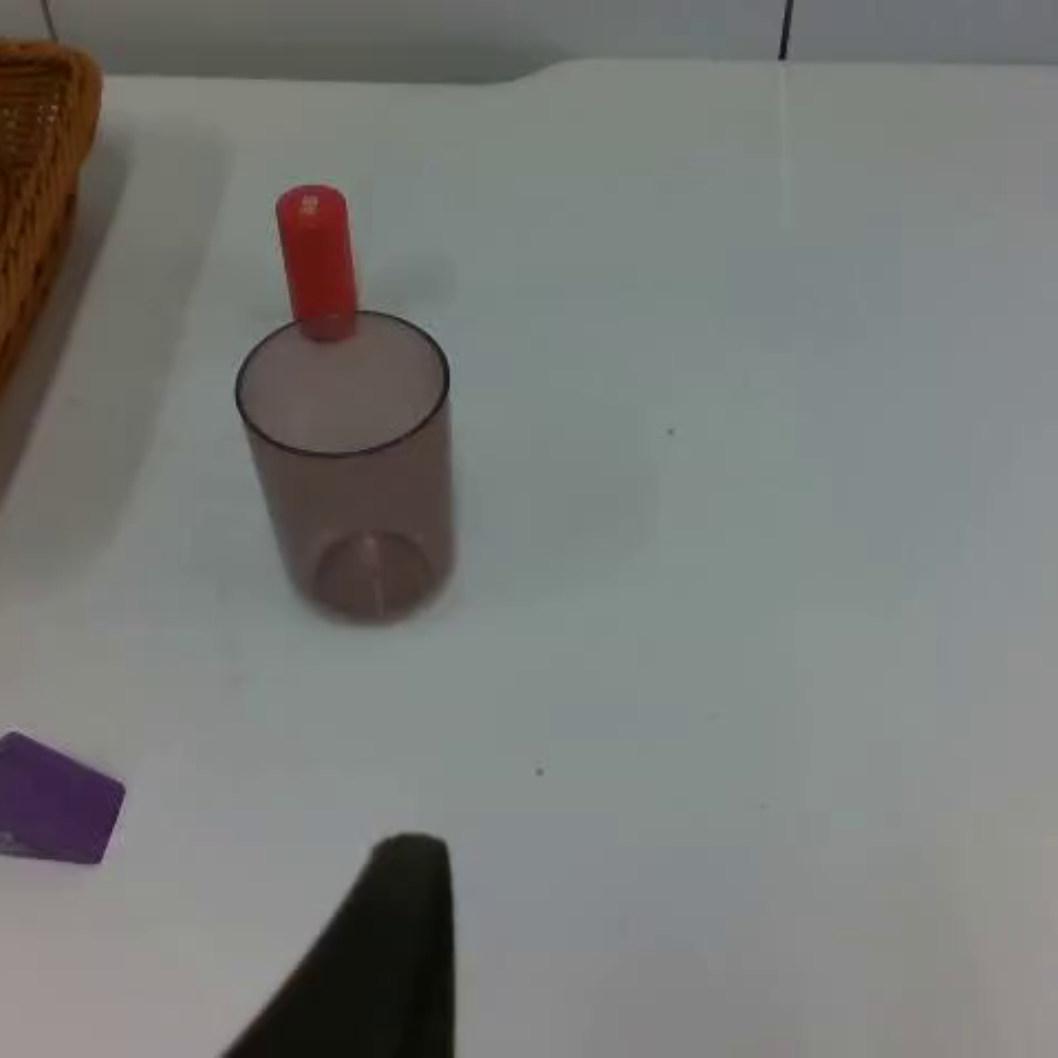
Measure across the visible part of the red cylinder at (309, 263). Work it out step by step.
Physical size ≈ 2.8 cm
Edges: (285, 267), (352, 257)
Size in pixels = √((352 - 285)² + (267 - 257)²) = 68 px
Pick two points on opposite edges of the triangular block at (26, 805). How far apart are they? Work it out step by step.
Physical size ≈ 4.2 cm
Edges: (20, 858), (34, 738)
Size in pixels = √((34 - 20)² + (858 - 738)²) = 121 px
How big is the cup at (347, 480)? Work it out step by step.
Physical size ≈ 10.1 cm
Edges: (339, 339), (356, 620)
Size in pixels = √((356 - 339)² + (620 - 339)²) = 282 px
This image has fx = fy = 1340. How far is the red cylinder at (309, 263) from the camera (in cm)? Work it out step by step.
Depth = focal length · physical size / size in pixels = 1340 · 2.8 / 68 = 55.2 cm
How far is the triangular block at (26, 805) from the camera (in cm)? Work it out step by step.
Depth = focal length · physical size / size in pixels = 1340 · 4.2 / 121 = 46.5 cm
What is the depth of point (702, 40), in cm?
73.0
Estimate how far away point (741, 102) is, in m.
0.713
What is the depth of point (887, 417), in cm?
55.3
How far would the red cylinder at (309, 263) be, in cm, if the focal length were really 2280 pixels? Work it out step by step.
Depth = focal length · physical size / size in pixels = 2280 · 2.8 / 68 = 93.9 cm
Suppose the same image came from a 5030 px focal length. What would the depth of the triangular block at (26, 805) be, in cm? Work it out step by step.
Depth = focal length · physical size / size in pixels = 5030 · 4.2 / 121 = 174.6 cm
